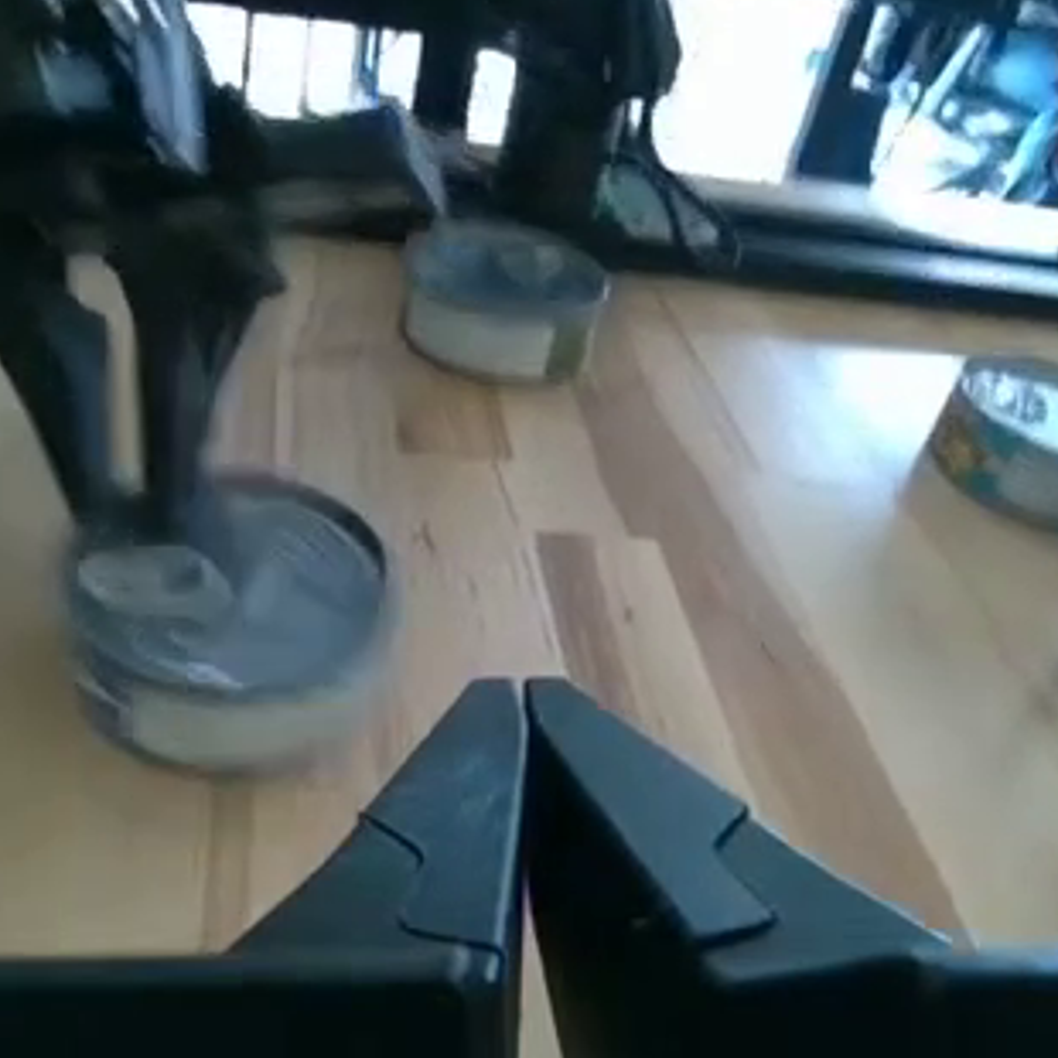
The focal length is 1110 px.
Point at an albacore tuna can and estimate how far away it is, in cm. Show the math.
Location: (226, 674)
Opposite edges: (75, 646), (389, 601)
Size in pixels = √((389 − 75)² + (646 − 601)²) = 317 px
Actual size ≈ 7.9 cm
Depth = focal length × actual size / size in pixels = 1110 × 7.9 / 317 = 27.7 cm
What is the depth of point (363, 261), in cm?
52.3
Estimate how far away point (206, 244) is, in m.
0.275
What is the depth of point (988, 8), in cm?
85.5
